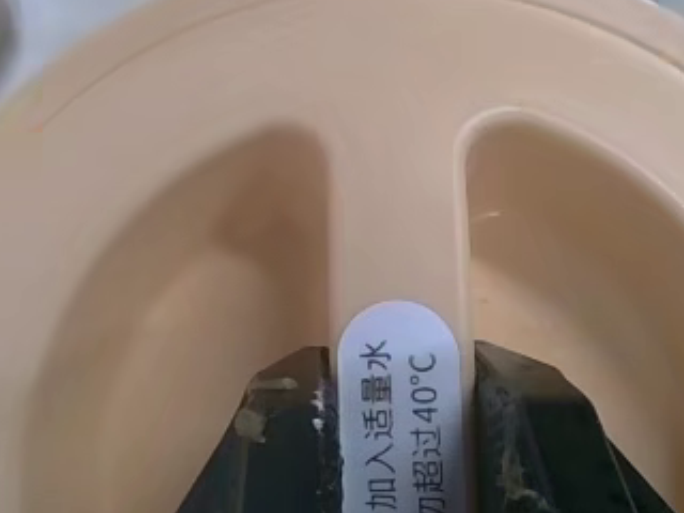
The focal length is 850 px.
front-most of the point at column 283, row 501, the point at column 441, row 293: point at column 283, row 501
the point at column 657, row 13 distance from the point at column 283, row 501 (centimetres): 8.6
farther object (the point at column 657, row 13 | the point at column 434, row 349): point at column 657, row 13
the point at column 362, row 447 camera range (centimetres): 8.4
